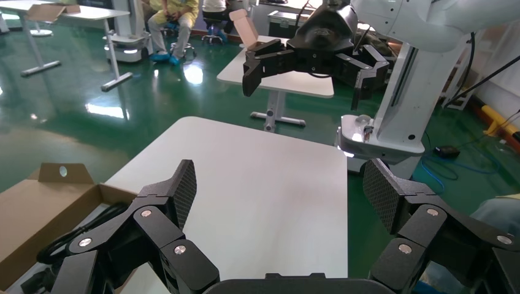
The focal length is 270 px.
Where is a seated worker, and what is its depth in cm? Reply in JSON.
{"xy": [170, 13], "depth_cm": 355.3}
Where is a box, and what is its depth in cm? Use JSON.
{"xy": [42, 12], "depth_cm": 269.9}
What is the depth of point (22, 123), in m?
2.29
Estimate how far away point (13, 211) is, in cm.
52.2
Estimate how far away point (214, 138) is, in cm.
86.8
